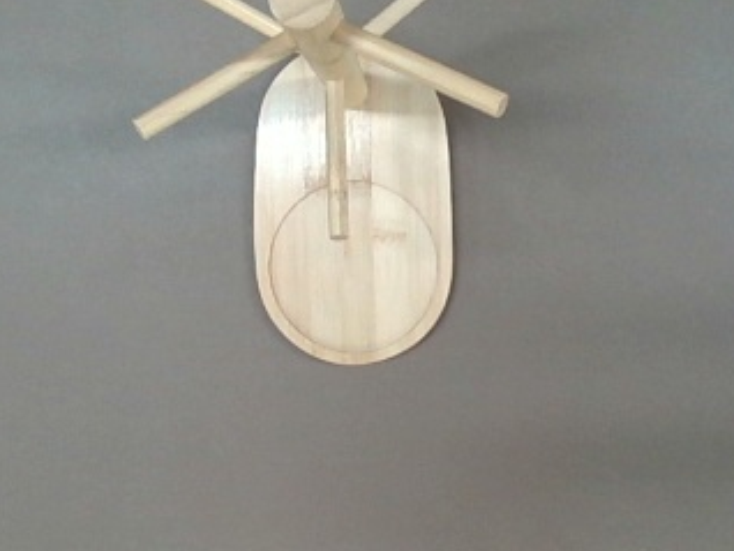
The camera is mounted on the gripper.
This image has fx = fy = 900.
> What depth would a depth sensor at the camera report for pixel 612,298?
634 mm
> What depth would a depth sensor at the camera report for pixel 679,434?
638 mm
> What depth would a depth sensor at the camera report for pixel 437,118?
619 mm
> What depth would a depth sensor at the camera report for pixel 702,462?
639 mm
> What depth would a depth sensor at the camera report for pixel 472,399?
643 mm
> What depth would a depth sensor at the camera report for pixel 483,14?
623 mm
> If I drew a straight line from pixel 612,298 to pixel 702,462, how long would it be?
139 mm
